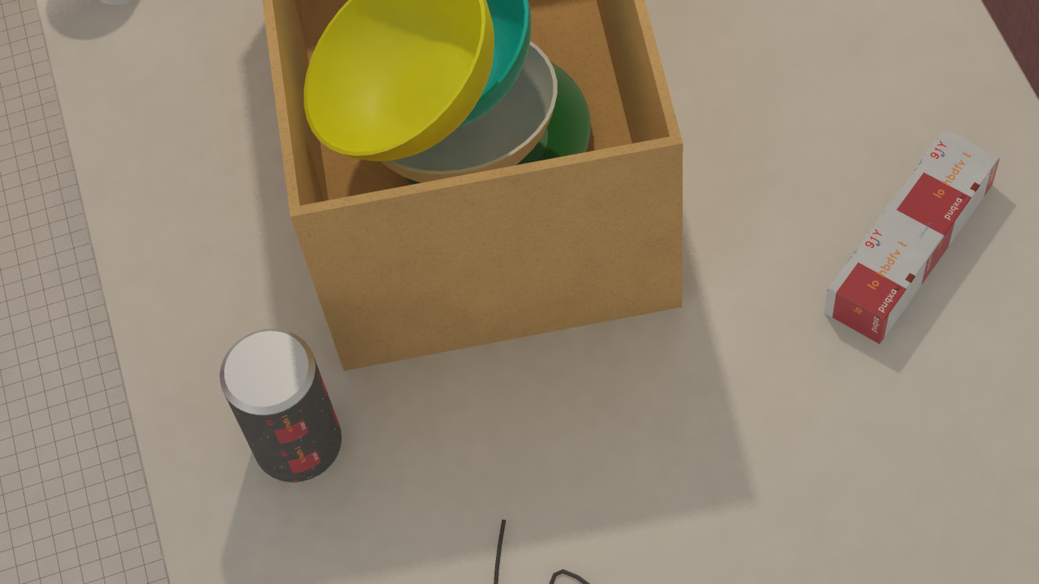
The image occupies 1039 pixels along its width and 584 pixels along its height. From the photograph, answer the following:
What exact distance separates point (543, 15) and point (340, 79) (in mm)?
251

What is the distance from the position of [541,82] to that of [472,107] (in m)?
0.14

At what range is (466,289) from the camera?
130.0 centimetres

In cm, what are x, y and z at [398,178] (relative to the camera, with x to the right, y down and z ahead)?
(-9.7, -9.1, 145.1)

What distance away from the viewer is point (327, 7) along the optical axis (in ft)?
5.06

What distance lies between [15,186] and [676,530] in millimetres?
1449

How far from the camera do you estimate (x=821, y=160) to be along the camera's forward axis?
4.702ft

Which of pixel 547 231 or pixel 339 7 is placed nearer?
pixel 547 231

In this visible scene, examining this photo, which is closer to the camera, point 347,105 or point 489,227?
point 489,227

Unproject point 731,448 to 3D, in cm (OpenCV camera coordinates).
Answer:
(15.4, 11.4, 131.7)

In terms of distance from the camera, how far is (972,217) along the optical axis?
139.7 centimetres

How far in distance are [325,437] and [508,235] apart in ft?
0.65

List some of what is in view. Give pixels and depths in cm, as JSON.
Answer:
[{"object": "box", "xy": [911, 236], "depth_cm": 134.8}]

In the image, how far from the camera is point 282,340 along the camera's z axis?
1.25 meters

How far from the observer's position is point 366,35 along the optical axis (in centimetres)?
134.2

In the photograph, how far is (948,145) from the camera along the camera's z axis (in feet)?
4.54

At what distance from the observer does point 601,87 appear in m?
1.48
